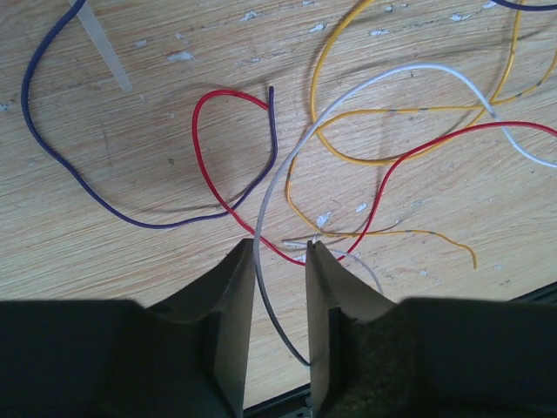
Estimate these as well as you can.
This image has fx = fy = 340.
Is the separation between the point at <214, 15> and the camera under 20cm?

yes

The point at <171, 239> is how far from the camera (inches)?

approximately 7in

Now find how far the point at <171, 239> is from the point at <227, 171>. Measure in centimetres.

approximately 5cm

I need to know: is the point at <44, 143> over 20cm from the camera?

no

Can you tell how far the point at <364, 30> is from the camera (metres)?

approximately 0.13m

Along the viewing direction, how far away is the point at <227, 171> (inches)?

approximately 6in

